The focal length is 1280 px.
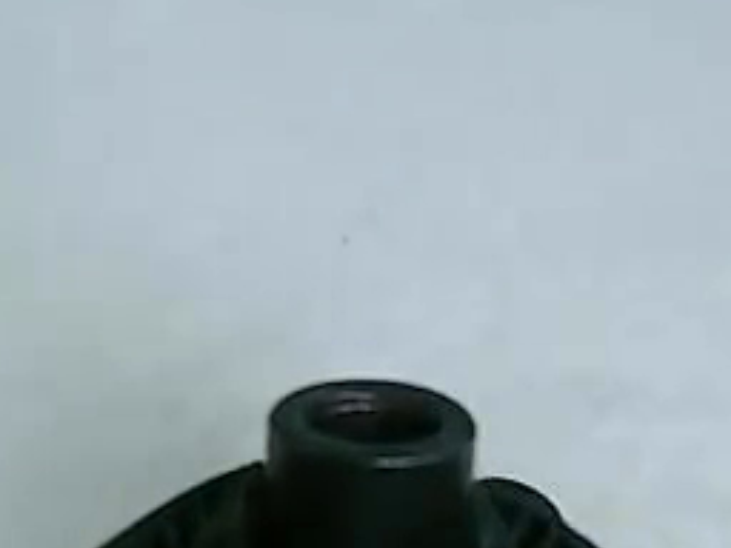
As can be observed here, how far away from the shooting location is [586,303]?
0.859 ft

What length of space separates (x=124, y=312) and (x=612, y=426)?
3.89 inches

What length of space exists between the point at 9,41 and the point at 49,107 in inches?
1.05

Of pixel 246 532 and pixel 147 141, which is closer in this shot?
pixel 246 532

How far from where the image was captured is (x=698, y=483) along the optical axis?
233mm

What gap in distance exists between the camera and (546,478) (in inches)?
9.21

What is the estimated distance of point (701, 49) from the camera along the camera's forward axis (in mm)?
317

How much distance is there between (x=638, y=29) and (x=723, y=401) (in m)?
0.115

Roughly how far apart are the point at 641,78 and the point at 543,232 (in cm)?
5.9

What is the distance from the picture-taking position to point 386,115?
11.82 inches

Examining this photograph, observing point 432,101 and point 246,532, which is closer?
point 246,532

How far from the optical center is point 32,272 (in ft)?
0.871

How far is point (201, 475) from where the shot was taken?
0.234m

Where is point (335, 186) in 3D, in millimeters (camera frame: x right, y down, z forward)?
(-7, -19, 284)

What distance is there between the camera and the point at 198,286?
0.264 meters

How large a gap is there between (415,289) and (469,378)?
2.5 centimetres

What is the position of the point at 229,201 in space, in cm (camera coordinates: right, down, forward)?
(-2.9, -1.6, 28.0)

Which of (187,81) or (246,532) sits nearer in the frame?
(246,532)

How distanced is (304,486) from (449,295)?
14.3 cm

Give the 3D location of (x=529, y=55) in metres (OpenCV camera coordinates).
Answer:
(0.040, -0.053, 0.315)

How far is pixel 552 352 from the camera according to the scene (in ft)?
0.830
